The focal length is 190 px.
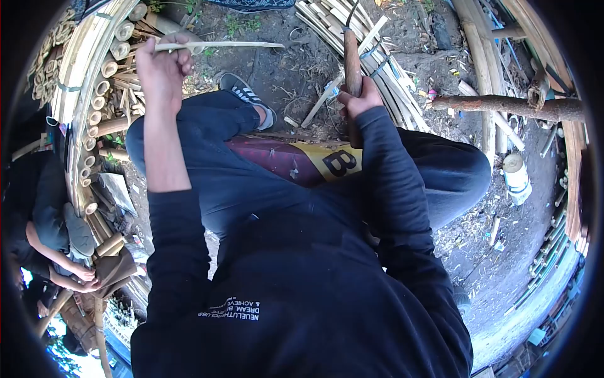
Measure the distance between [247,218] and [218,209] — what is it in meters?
0.07

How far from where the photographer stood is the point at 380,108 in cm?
27.4

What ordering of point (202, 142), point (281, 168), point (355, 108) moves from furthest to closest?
point (281, 168) > point (202, 142) > point (355, 108)

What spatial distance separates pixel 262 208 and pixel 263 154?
0.17m

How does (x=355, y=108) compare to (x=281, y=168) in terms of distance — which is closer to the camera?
(x=355, y=108)

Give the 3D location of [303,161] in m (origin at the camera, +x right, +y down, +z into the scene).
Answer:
(0.011, -0.080, 0.480)

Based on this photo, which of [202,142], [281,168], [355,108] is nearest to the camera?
[355,108]

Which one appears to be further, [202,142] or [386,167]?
[202,142]

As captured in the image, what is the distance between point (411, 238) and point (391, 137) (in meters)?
0.16

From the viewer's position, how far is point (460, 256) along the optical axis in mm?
919

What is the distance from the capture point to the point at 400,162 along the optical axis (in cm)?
27.3

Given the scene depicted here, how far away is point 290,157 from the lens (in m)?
0.48

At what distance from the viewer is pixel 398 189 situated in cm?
27.9

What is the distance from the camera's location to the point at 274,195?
1.277ft

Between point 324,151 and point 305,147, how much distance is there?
4.9 cm

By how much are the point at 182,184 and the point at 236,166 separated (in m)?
0.14

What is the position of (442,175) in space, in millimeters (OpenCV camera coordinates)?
(263, -32, 284)

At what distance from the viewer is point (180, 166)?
248 mm

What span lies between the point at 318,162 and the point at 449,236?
0.98m

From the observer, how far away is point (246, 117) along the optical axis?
1.777 ft

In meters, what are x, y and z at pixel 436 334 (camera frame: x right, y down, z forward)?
(0.155, 0.159, 0.131)

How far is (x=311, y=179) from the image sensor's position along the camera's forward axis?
49.5 centimetres
